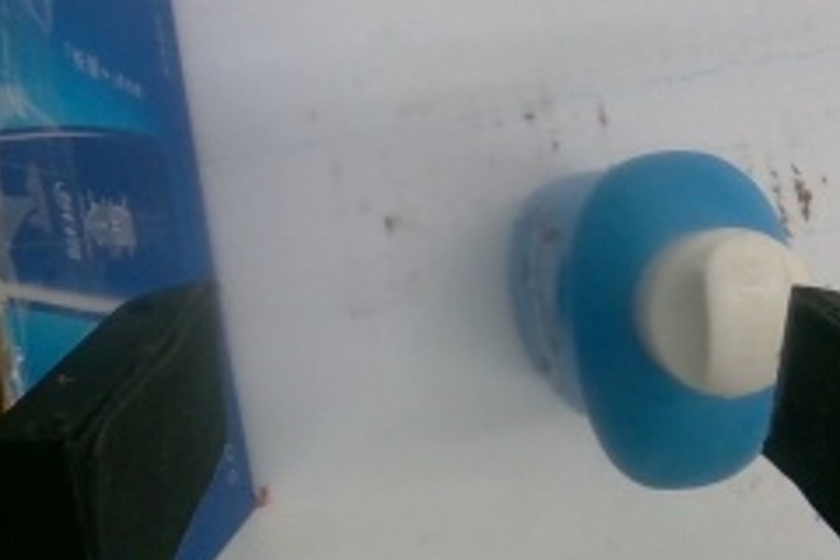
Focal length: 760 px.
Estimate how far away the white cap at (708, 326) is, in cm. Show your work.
True size ≈ 3.1 cm
Edge pixels: (697, 389), (728, 227)
Size in pixels = sqrt((728 - 697)^2 + (389 - 227)^2) = 165 px
Distance = focal length * true size / size in pixels = 760 * 3.1 / 165 = 14.3 cm
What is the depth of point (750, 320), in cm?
13.7
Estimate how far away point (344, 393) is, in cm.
33.8
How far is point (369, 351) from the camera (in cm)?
33.7
